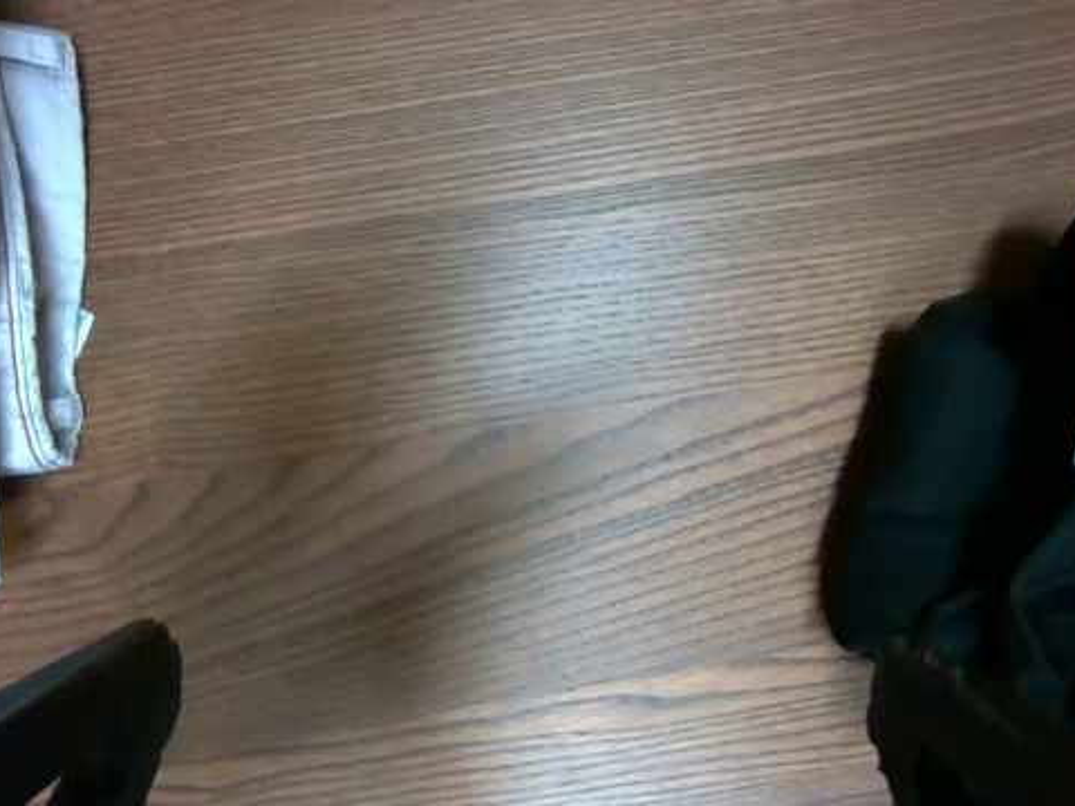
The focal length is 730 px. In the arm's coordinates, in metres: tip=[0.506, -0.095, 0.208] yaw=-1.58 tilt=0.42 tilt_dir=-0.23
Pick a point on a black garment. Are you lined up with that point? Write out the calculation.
Black garment: at (1047, 567)
Spot straight below the gripper: (477, 459)
Offset right in the picture: about 0.193 m
Offset up in the picture: about -0.029 m
Picture right, in the arm's axes = (cos(yaw), sin(yaw)) = (cos(-1.58), sin(-1.58)) = (-0.009, -1.000)
Picture up, in the arm's axes = (-sin(yaw), cos(yaw)) = (1.000, -0.009)
Move = offset right * picture right + offset up * picture up = 0.193 * (-0.009, -1.000) + (-0.029) * (1.000, -0.009) = (-0.031, -0.193) m
Target = tip + move = (0.506, -0.095) + (-0.031, -0.193) = (0.475, -0.288) m
Length of the move = sqrt((-0.031)^2 + (-0.193)^2) = 0.195 m
Lined up (within 0.02 m)? 0.195 >= 0.02, so no
